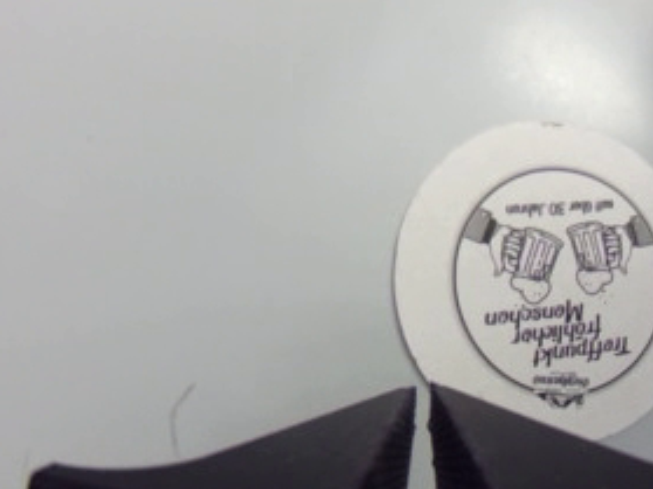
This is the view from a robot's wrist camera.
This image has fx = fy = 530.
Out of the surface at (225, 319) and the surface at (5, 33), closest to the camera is the surface at (225, 319).
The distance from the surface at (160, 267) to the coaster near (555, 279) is 12 cm.
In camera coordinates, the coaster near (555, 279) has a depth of 15 cm.
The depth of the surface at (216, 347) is 15 cm.
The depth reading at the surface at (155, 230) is 16 cm.
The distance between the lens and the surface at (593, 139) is 15 cm.
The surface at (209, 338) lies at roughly 15 cm from the camera.
